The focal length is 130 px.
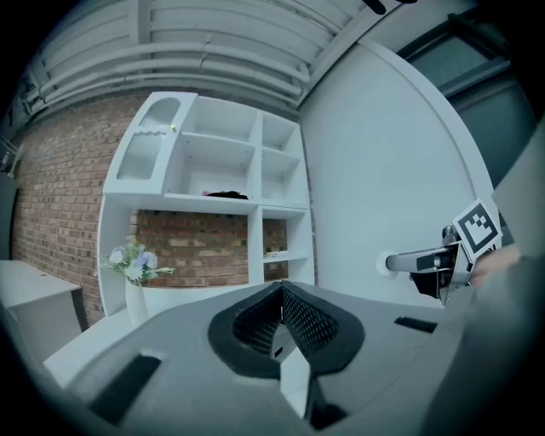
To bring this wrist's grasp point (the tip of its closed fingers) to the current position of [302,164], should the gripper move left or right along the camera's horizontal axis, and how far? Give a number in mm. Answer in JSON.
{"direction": "right", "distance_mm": 156}

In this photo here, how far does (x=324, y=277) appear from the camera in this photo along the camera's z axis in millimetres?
931

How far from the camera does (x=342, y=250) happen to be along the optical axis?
2.662 feet

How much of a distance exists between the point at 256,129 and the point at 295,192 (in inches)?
17.19

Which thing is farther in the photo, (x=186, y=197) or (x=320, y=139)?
(x=320, y=139)

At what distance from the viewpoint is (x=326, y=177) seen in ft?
3.182

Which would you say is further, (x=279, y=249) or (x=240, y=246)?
(x=279, y=249)

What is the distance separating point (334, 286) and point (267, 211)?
744 millimetres

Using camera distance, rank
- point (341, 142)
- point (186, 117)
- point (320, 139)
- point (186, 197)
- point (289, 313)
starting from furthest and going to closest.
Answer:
point (320, 139)
point (341, 142)
point (186, 117)
point (186, 197)
point (289, 313)

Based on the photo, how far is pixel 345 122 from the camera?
2.530 ft

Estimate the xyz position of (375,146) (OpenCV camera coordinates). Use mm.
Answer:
(598, -430, 593)

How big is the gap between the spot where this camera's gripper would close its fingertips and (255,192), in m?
0.505

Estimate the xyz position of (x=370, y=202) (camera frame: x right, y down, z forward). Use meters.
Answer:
(0.553, -0.093, 0.654)

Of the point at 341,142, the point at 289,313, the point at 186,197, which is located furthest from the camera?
the point at 341,142

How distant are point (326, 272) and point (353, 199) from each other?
1.909 feet

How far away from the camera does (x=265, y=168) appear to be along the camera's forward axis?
821mm

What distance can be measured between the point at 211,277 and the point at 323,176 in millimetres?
1086

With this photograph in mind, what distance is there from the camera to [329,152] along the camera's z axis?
92.9 centimetres

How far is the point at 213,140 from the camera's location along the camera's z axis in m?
0.541

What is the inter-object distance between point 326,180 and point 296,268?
28.07 inches

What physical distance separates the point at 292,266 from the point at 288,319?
28.40 inches

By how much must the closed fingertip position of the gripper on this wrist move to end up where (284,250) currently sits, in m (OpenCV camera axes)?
(0.058, 0.181, 0.791)

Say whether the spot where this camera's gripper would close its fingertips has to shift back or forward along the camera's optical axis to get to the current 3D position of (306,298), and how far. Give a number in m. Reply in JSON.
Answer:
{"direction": "back", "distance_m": 0.034}

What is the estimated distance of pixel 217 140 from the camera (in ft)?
1.770

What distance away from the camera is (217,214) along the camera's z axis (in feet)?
2.468

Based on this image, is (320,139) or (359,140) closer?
(359,140)

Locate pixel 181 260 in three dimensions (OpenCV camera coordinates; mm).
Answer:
(-532, 240, 619)
